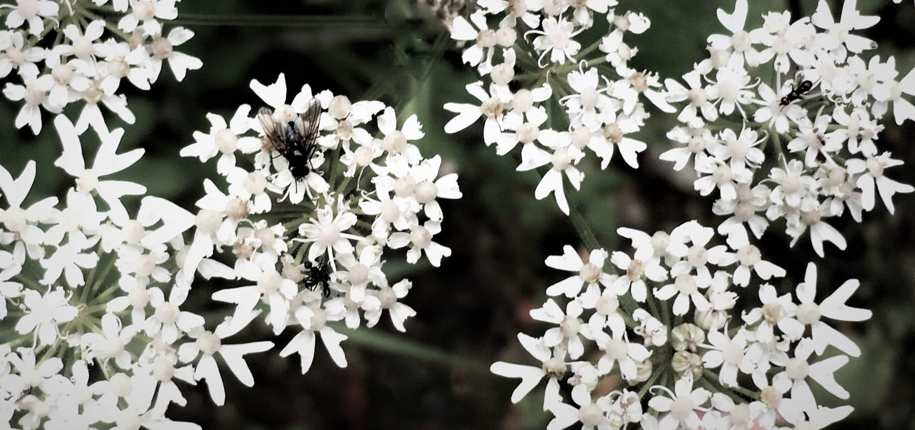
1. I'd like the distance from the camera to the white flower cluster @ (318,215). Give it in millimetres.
87
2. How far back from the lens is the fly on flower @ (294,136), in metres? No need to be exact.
0.09
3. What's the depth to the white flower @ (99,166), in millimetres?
88
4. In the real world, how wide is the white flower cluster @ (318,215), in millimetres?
28
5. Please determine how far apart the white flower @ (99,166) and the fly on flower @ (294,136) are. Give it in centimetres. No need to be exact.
2
